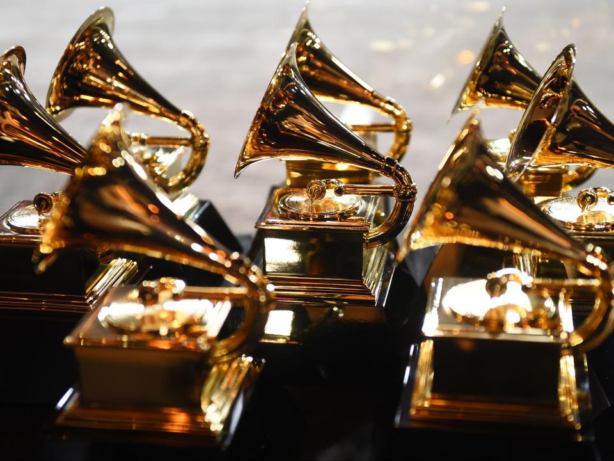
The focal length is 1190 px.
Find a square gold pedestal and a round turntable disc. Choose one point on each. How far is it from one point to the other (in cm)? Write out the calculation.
Square gold pedestal: pixel (156, 375), depth ≈ 75.6 cm
Round turntable disc: pixel (155, 315), depth ≈ 75.9 cm
Offset across the image ≈ 3.7 cm
Depth offset = 75.9 - 75.6 = 0.3 cm
Distance = sqrt(offset across the image^2 + depth offset^2) = sqrt(3.7^2 + 0.3^2) = 3.7 cm
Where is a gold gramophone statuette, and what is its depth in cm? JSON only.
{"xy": [154, 309], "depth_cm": 76.3}
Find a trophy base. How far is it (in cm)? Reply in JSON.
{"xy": [171, 419], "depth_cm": 76.3}
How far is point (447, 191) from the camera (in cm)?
76.7
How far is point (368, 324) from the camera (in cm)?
92.4
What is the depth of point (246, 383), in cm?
80.3
